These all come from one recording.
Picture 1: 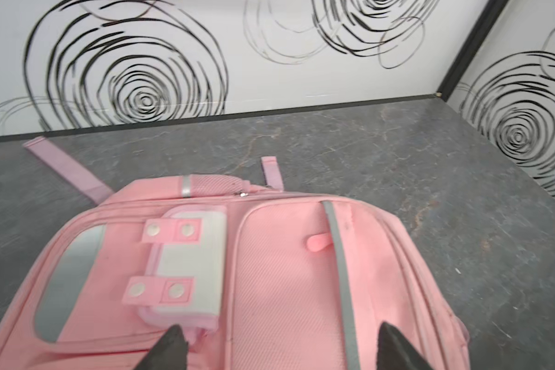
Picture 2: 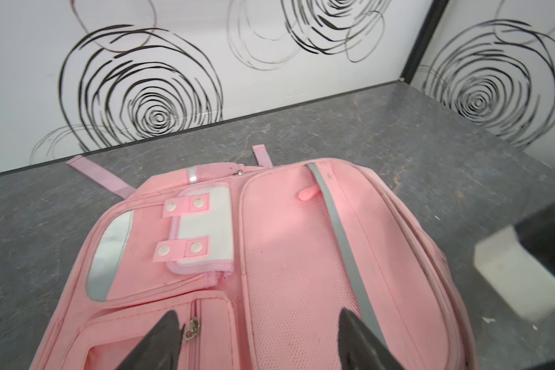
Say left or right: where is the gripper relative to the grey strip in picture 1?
right

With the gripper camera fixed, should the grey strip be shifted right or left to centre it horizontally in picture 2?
left

